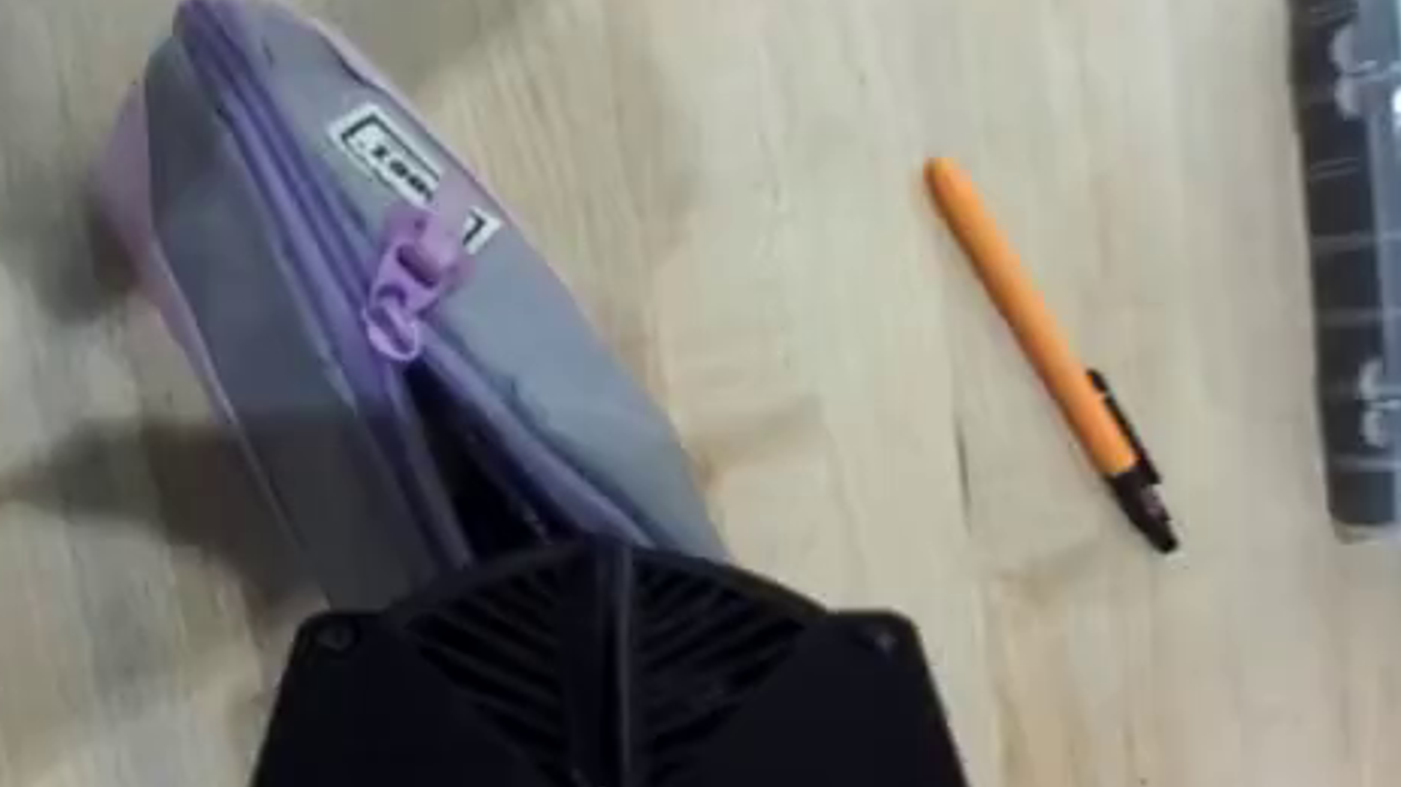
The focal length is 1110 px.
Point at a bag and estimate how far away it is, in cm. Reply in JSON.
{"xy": [452, 434], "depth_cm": 21.3}
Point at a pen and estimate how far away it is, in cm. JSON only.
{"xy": [1078, 388], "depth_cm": 33.9}
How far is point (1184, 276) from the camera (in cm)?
35.6
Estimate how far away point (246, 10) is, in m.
0.220
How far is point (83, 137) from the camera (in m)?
0.270
